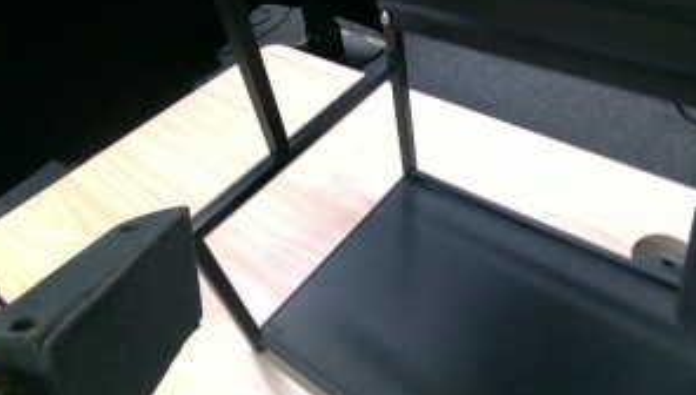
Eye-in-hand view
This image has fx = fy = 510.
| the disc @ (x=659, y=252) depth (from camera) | 36.9 cm |
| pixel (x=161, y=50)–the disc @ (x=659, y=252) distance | 137.5 cm |
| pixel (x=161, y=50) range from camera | 143.7 cm |
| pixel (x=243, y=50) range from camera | 26.5 cm |
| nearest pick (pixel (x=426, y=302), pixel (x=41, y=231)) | pixel (x=426, y=302) |
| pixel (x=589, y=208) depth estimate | 41.0 cm |
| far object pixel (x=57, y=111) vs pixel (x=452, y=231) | pixel (x=57, y=111) |
